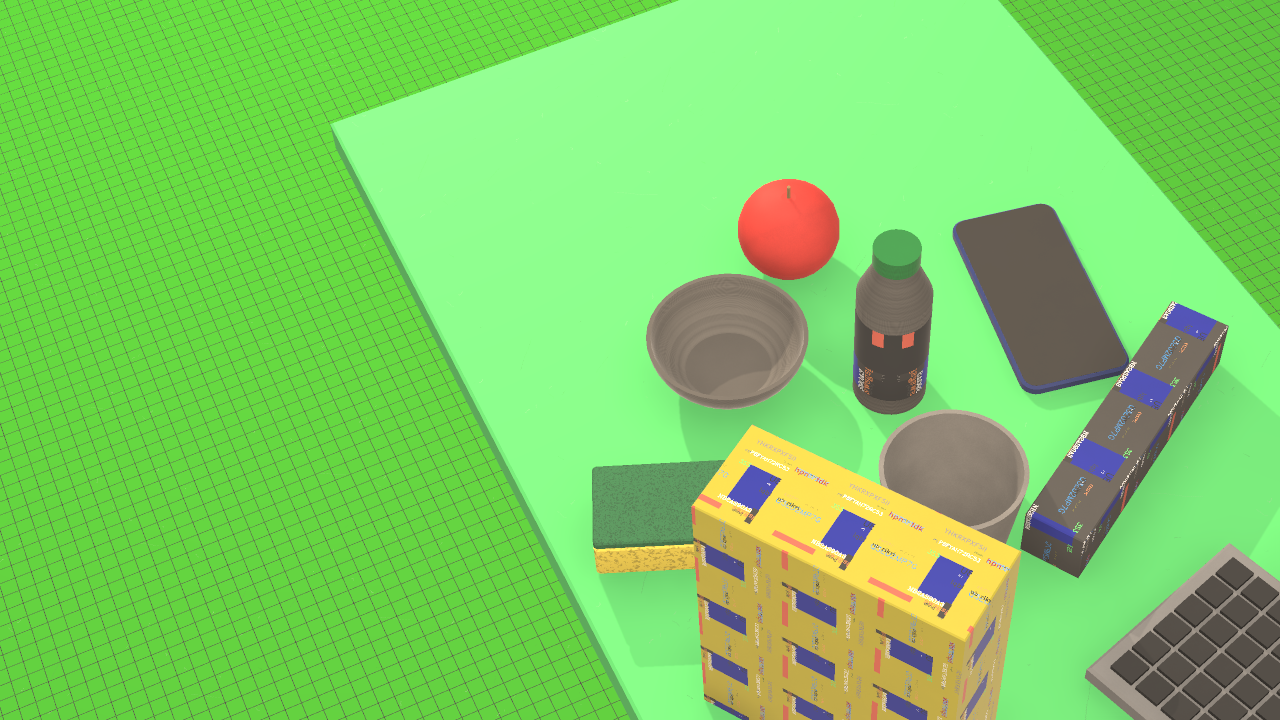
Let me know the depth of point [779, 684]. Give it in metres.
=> 1.19 m.
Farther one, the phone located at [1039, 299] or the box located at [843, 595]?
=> The phone.
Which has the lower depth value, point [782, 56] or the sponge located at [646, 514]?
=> The sponge located at [646, 514].
